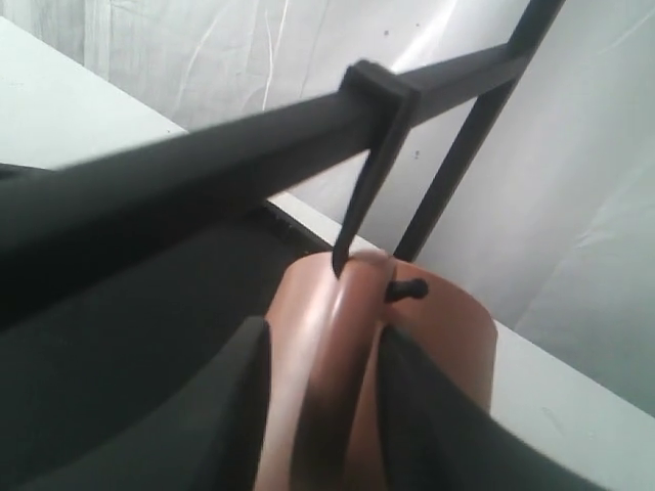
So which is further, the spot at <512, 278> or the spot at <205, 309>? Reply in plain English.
The spot at <512, 278>, by depth.
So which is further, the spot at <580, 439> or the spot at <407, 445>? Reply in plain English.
The spot at <580, 439>, by depth.
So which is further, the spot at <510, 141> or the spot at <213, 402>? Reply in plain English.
The spot at <510, 141>, by depth.
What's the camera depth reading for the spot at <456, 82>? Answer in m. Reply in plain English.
Looks like 0.125 metres.
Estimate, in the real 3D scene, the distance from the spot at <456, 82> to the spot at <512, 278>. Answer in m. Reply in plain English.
My estimate is 0.587 metres.
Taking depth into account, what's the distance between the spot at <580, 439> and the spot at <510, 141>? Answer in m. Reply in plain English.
Close to 0.322 metres.
